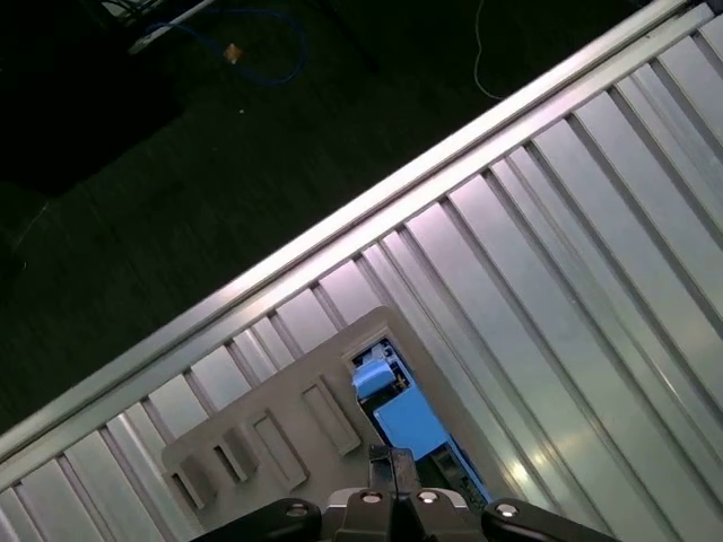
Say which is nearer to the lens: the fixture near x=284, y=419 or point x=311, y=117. the fixture near x=284, y=419
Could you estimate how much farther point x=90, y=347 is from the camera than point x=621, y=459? approx. 812 millimetres
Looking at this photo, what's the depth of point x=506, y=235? approx. 343 millimetres
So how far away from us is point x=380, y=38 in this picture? approx. 1183 millimetres
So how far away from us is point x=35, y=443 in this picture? approx. 344 millimetres
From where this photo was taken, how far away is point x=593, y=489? approx. 331 millimetres
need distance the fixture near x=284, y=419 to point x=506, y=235 approx. 218 millimetres
